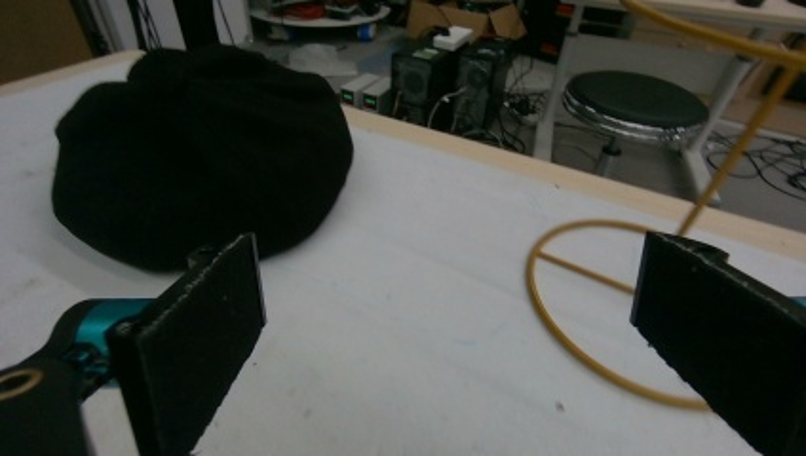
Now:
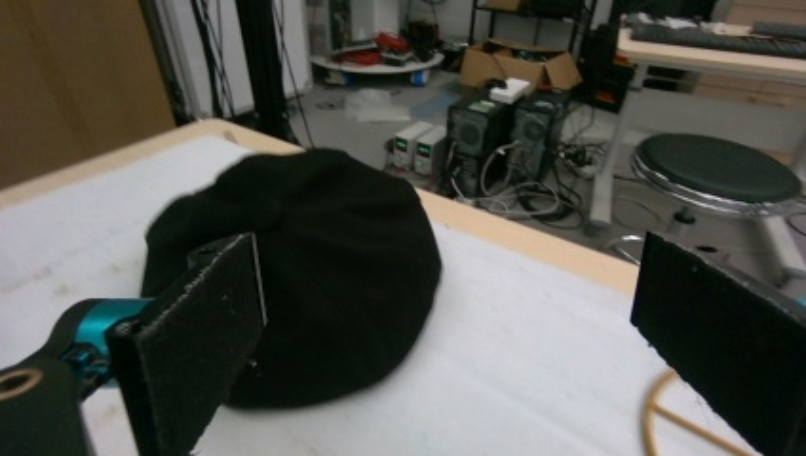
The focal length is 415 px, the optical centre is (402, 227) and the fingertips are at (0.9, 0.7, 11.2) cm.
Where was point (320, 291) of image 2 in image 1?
[227, 151]
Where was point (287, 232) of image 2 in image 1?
[191, 96]
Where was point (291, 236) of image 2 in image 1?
[195, 99]
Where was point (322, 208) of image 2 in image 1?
[229, 81]
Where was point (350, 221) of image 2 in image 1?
[258, 94]
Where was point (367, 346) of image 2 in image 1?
[278, 207]
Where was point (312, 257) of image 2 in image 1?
[219, 120]
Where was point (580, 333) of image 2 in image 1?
[483, 205]
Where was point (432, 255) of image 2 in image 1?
[343, 134]
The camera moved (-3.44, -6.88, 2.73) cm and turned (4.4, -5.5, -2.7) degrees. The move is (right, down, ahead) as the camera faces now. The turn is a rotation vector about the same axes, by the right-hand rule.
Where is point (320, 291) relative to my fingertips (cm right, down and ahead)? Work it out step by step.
In image 1: (227, 151)
Lens distortion: small
Without the rotation = (227, 151) rotated by (-4.4, 5.5, 2.7) degrees = (277, 179)
Parallax in y = 179 - 291 = -112 px
Pixels from centre = 179 - 227 = -48 px
Depth = (focal length * move down - pixels from centre * move ahead) / parallax = (415 * (-6.88) - (-48) * 2.73) / (-112) = (-2855.2 - (-131.04)) / (-112) = -2724.16 / (-112) = 24.3 cm
Right of the camera = (x - centre x) * depth / focal length = (320 - 402) * 24.3 / 415 = -4.8 cm
Down from the camera = (y - centre y) * depth / focal length = (291 - 227) * 24.3 / 415 = 3.7 cm
From the fingertips = (right, down, depth) - fingertips = (-4.8, 3.7, 24.3) - (0.9, 0.7, 11.2) = (-5.7, 3.0, 13.1) cm
Between the fingers? no
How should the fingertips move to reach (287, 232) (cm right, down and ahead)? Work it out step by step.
In image 1: (191, 96)
Lens distortion: small
Without the rotation = (191, 96) rotated by (-4.4, 5.5, 2.7) degrees = (248, 127)
Parallax in y = 127 - 232 = -105 px
Pixels from centre = 127 - 227 = -100 px
Depth = (focal length * move down - pixels from centre * move ahead) / parallax = (415 * (-6.88) - (-100) * 2.73) / (-105) = (-2855.2 - (-273)) / (-105) = -2582.2 / (-105) = 24.6 cm
Right of the camera = (x - centre x) * depth / focal length = (287 - 402) * 24.6 / 415 = -6.8 cm
Down from the camera = (y - centre y) * depth / focal length = (232 - 227) * 24.6 / 415 = 0.3 cm
From the fingertips = (right, down, depth) - fingertips = (-6.8, 0.3, 24.6) - (0.9, 0.7, 11.2) = (-7.7, -0.4, 13.4) cm
Between the fingers? no
